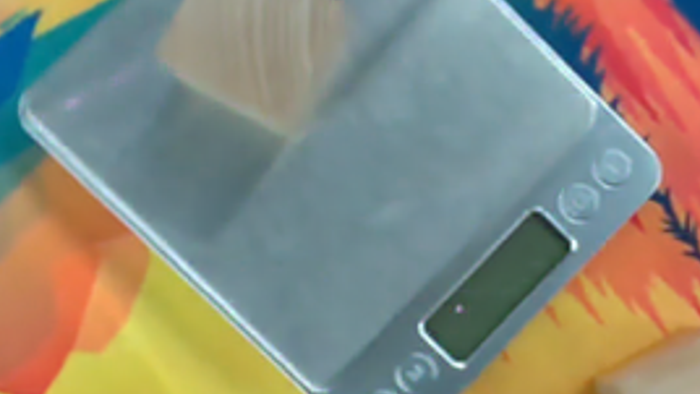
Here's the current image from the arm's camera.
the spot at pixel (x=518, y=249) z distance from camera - 30 centimeters
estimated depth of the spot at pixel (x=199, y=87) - 29 centimeters
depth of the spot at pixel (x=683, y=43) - 31 centimeters
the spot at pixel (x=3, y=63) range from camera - 31 centimeters
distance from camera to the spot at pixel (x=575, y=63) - 31 centimeters
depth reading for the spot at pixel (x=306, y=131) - 30 centimeters
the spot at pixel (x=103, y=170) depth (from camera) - 30 centimeters
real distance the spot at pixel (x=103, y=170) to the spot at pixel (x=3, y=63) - 4 centimeters
